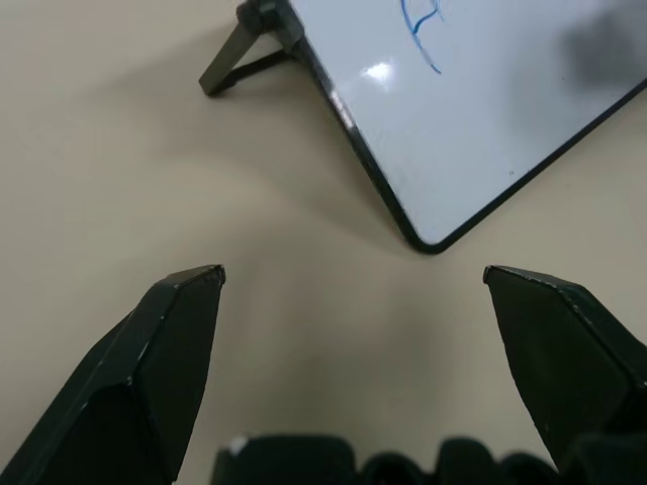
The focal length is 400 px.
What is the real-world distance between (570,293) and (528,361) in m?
0.02

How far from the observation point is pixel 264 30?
13.8cm

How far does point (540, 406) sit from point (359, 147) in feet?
0.34

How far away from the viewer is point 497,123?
0.566 ft

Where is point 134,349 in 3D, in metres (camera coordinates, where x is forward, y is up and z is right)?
(0.062, -0.016, -0.029)

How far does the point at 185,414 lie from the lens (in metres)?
0.07

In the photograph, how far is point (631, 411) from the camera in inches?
2.31

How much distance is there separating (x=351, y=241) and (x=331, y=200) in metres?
0.02

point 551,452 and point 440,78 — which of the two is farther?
point 440,78

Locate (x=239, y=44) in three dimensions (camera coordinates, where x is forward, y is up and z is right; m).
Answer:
(0.153, 0.077, -0.032)

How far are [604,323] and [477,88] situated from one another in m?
0.13

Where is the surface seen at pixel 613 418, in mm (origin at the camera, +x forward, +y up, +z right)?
(61, -27, 45)

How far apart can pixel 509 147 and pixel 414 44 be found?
61 mm

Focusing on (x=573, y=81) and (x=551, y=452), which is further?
(x=573, y=81)

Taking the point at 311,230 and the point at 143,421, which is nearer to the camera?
the point at 143,421

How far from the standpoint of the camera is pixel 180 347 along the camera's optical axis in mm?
72

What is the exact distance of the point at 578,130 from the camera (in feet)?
0.64

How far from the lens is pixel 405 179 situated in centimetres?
15.5

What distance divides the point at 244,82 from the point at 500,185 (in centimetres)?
12.3

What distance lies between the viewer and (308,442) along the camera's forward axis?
0.185ft

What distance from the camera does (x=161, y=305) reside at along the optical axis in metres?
0.07
